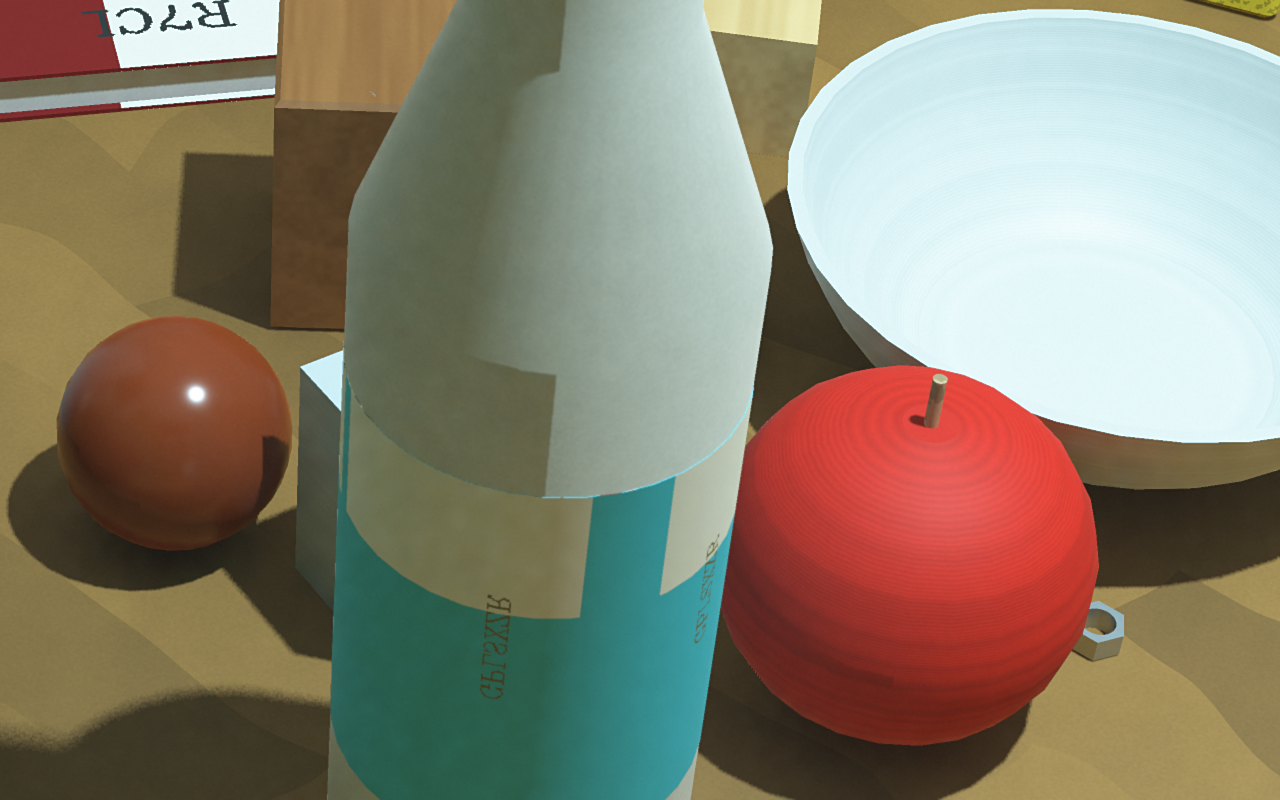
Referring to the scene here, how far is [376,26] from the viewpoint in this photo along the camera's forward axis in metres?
0.62

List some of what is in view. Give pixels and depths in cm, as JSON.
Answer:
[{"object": "bowl", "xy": [1064, 229], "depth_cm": 67.4}, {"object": "nut", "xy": [1107, 625], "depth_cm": 59.1}]

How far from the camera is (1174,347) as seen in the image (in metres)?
0.65

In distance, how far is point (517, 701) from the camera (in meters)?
0.47

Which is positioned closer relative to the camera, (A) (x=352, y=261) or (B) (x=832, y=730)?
(A) (x=352, y=261)

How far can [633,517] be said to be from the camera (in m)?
0.45

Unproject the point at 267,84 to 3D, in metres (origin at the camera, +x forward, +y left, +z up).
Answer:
(0.693, 0.082, 0.069)

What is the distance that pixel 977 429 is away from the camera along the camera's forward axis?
53.9 cm

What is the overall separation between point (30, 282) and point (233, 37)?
82mm

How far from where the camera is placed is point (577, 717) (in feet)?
1.54

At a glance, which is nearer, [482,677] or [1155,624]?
[482,677]

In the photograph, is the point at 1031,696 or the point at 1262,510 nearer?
the point at 1031,696

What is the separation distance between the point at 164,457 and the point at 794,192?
0.452ft

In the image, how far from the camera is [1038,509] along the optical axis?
534 mm

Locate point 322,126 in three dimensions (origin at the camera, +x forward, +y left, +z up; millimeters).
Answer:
(602, 60, 52)

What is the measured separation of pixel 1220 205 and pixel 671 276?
27.6 cm

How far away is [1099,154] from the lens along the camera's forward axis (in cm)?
67.7

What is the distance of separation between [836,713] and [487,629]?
0.10 metres
